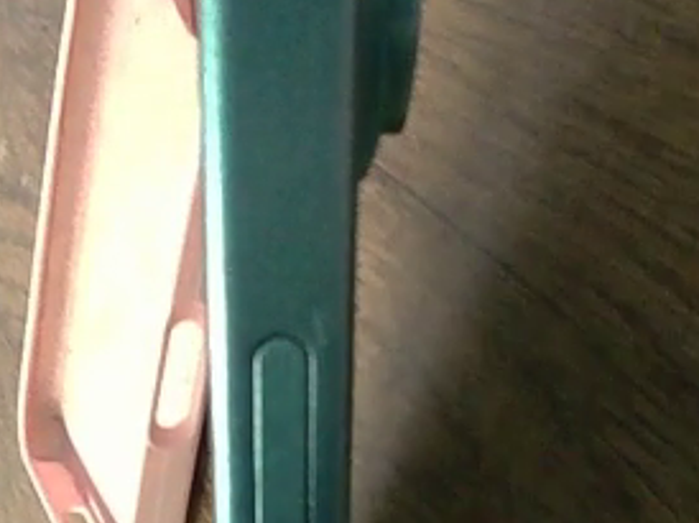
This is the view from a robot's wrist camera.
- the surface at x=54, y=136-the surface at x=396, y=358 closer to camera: the surface at x=396, y=358
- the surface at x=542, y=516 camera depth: 4 inches
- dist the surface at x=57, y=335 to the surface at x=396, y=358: 5 inches
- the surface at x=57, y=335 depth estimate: 9 inches
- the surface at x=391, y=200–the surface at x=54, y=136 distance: 4 inches
